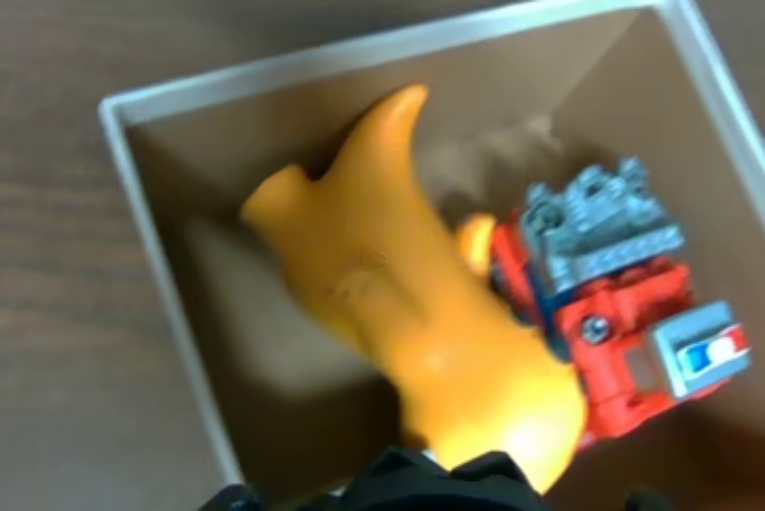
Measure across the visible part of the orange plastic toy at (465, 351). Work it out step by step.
Real span ≈ 12.5 cm
Endpoints: (338, 159), (551, 480)
Apparent span = √((551 − 338)² + (480 − 159)²) = 385 px
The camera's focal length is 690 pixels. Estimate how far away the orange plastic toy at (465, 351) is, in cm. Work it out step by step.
Depth = focal length × real span ÷ apparent span = 690 × 12.5 ÷ 385 = 22.4 cm
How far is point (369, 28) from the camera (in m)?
0.312
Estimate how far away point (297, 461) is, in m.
0.259
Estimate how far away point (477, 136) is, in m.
0.310
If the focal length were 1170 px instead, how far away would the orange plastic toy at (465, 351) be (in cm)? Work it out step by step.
Depth = focal length × real span ÷ apparent span = 1170 × 12.5 ÷ 385 = 38.0 cm
